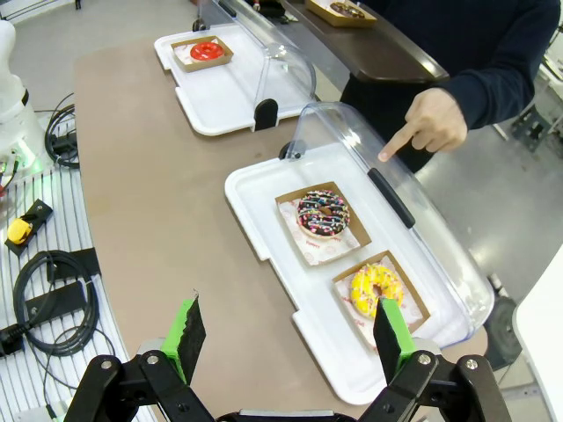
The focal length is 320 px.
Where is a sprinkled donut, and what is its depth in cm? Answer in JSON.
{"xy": [323, 214], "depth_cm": 54.9}
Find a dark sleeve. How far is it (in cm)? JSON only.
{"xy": [491, 94], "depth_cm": 41.6}
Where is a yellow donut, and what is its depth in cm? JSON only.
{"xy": [374, 277], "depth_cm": 50.2}
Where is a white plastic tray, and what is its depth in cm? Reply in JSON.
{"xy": [350, 367], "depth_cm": 45.2}
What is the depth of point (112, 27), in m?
2.238
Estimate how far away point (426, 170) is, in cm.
209.2
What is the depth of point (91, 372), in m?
0.080
